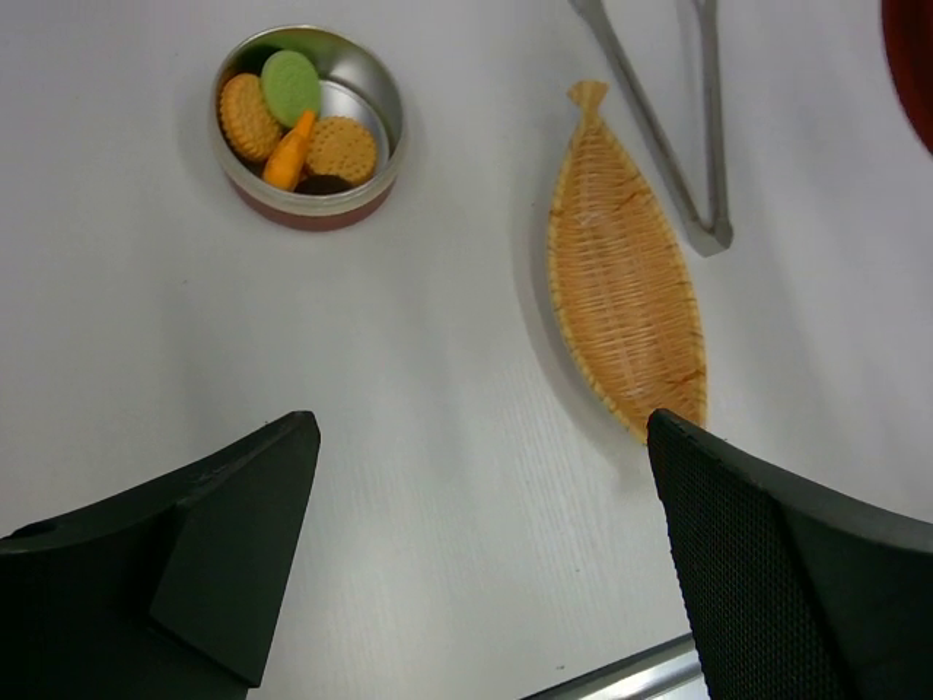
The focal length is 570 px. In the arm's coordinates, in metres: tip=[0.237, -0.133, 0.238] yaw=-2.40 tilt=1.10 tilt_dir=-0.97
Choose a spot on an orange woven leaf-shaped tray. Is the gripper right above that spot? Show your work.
Orange woven leaf-shaped tray: at (624, 285)
Where the gripper would land: (386, 453)
Gap right in the picture ≈ 0.167 m
Gap up in the picture ≈ 0.123 m
Picture right, in the arm's axes = (cos(yaw), sin(yaw)) = (cos(-2.40), sin(-2.40)) = (-0.737, -0.675)
Picture up, in the arm's axes = (-sin(yaw), cos(yaw)) = (0.675, -0.737)
Move = gap right · picture right + gap up · picture up = 0.167 · (-0.737, -0.675) + 0.123 · (0.675, -0.737) = (-0.040, -0.203) m
Goal = tip + move = (0.237, -0.133) + (-0.040, -0.203) = (0.197, -0.336) m
Distance to move = √((-0.040)² + (-0.203)²) = 0.207 m
Lined up (within 0.02 m)? 0.207 ≥ 0.02, so no
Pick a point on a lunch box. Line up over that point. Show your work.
Lunch box: at (311, 127)
Where the gripper would land: (386, 453)
Gap right in the picture ≈ -0.058 m
Gap up in the picture ≈ 0.191 m
Picture right, in the arm's axes = (cos(yaw), sin(yaw)) = (cos(-2.40), sin(-2.40)) = (-0.737, -0.675)
Picture up, in the arm's axes = (-sin(yaw), cos(yaw)) = (0.675, -0.737)
Move = gap right · picture right + gap up · picture up = -0.058 · (-0.737, -0.675) + 0.191 · (0.675, -0.737) = (0.172, -0.102) m
Goal = tip + move = (0.237, -0.133) + (0.172, -0.102) = (0.409, -0.235) m
Distance to move = √(0.172² + (-0.102)²) = 0.200 m
Lined up before the move (within 0.02 m)? 0.200 ≥ 0.02, so no
